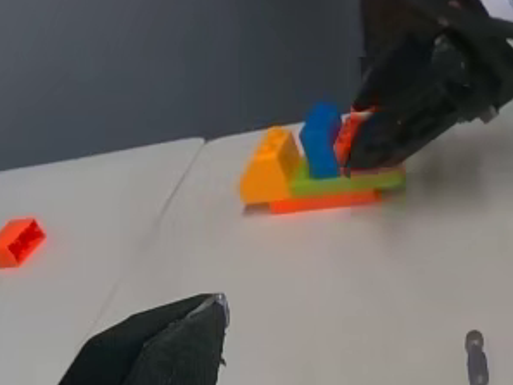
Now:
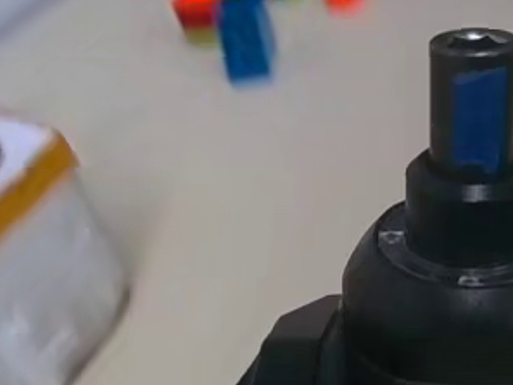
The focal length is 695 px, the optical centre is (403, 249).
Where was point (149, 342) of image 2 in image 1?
out of view
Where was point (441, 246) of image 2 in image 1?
moved
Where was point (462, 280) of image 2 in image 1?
moved
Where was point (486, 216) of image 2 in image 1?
moved
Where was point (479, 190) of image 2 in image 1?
moved
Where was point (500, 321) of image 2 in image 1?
moved
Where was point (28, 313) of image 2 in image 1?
out of view
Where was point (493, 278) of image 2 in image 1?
moved
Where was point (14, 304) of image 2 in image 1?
out of view
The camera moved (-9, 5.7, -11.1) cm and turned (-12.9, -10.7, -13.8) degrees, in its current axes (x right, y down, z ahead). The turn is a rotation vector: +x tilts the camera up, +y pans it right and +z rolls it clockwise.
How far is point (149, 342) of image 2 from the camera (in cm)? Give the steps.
Same point in image 1: out of view, so can't triangulate
Estimated depth ≈ 32.6 cm
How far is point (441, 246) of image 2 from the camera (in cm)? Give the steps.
Same point in image 1: it moved, so can't triangulate
Estimated depth ≈ 8.0 cm
